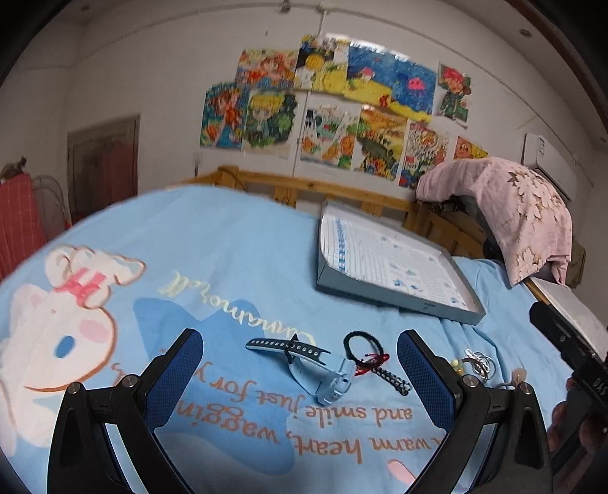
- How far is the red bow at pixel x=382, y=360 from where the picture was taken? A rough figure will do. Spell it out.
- twenty-six centimetres
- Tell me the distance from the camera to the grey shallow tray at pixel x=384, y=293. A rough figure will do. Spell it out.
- thirty-one centimetres
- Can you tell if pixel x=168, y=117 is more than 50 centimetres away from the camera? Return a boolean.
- true
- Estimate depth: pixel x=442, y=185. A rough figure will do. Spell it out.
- eighty-four centimetres
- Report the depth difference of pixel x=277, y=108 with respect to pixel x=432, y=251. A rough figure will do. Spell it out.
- forty-four centimetres
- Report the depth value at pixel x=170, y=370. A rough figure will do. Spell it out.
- seven centimetres
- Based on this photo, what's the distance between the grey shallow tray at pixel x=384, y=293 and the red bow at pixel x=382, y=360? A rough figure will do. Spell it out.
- ten centimetres
